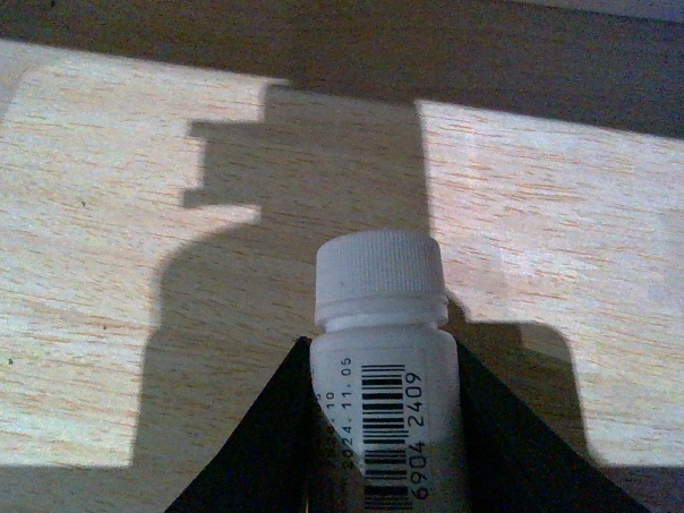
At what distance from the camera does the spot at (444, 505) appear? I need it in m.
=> 0.075 metres
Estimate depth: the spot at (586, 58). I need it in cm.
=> 14.0 centimetres
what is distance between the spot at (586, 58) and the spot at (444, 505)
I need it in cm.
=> 13.6 centimetres
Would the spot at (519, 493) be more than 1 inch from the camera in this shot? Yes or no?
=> Yes
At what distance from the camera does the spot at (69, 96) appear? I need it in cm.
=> 13.6 centimetres
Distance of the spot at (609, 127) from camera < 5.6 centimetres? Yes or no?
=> No
